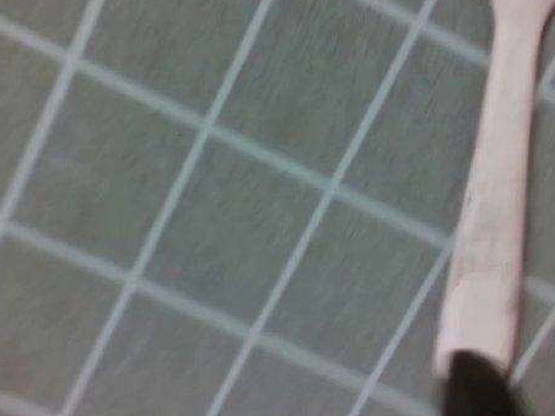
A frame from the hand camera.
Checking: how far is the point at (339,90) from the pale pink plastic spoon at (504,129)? 4.7 cm
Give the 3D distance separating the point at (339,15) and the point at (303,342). Looks like 9.4 cm.
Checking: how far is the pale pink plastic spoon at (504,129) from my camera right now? Its depth is about 20.8 cm.
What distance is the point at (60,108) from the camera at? 20.0 cm, roughly.
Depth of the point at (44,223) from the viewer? Around 20.6 cm.
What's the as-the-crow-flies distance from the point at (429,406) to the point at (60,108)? 13.8 cm or so.
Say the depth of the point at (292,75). I'd estimate 20.3 cm.
